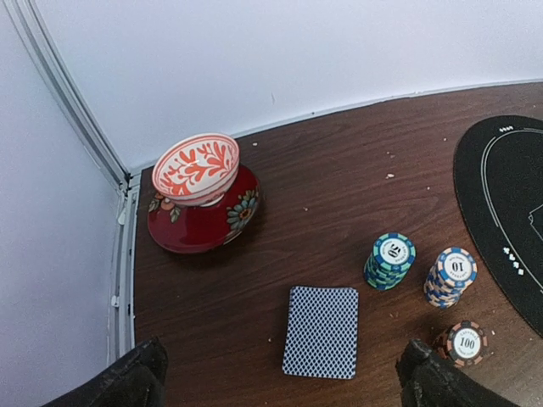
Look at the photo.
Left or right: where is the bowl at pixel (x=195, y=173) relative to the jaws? left
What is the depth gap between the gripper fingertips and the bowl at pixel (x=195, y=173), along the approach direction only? About 30.6 cm.
